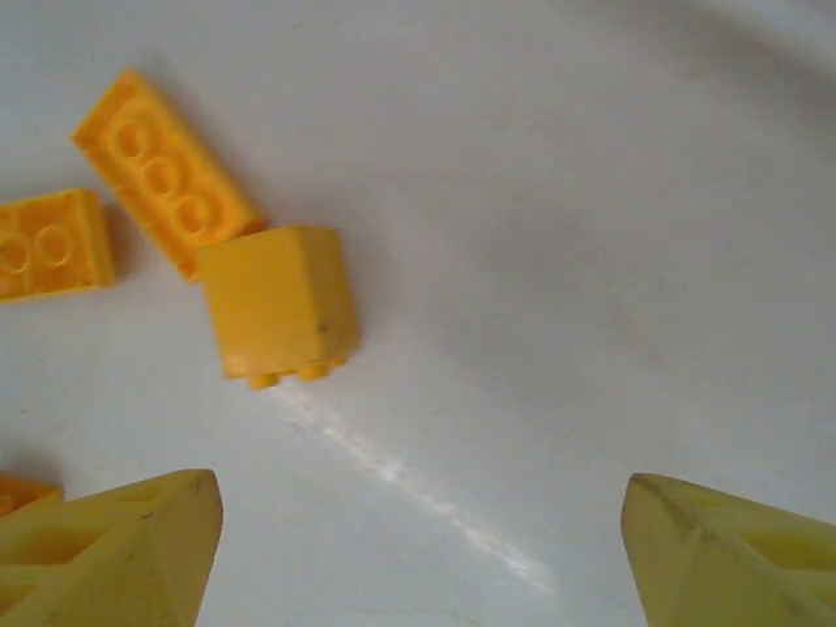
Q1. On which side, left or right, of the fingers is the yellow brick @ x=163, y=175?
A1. Left.

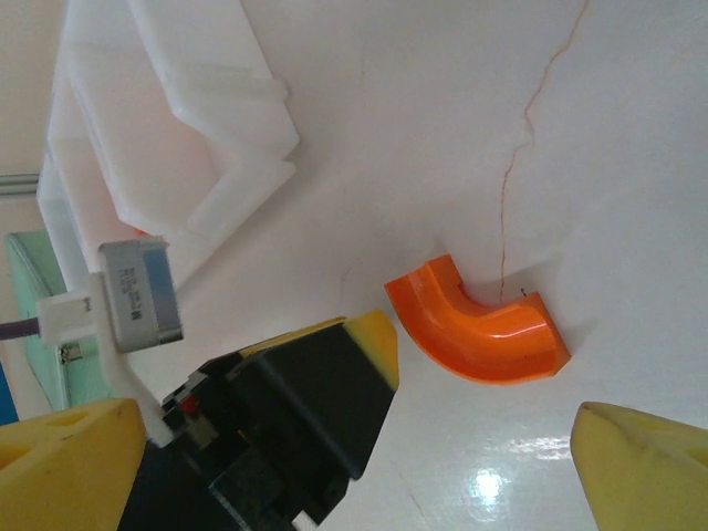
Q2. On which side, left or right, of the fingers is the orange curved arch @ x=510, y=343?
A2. Right.

